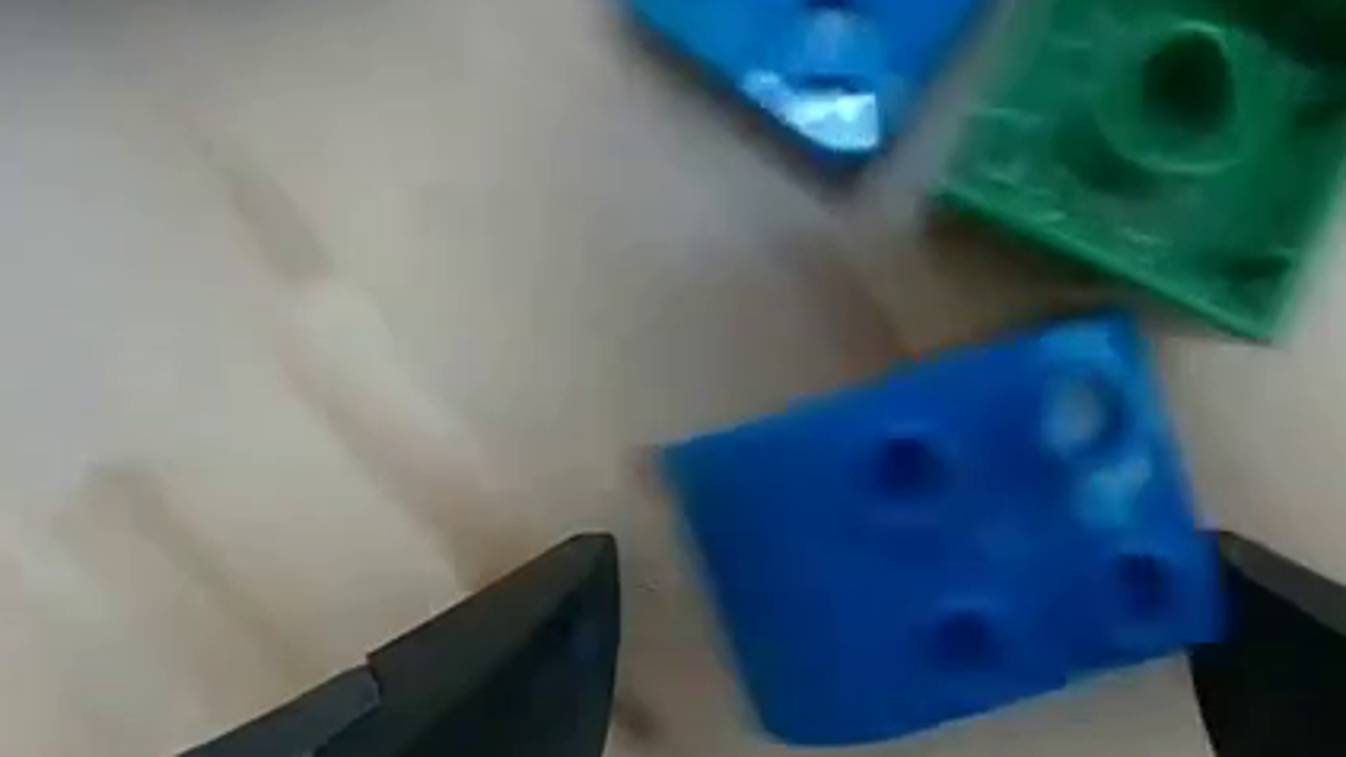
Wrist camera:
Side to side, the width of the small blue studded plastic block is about 0.029 metres.
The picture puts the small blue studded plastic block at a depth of 0.086 metres.
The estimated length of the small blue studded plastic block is 0.042 metres.
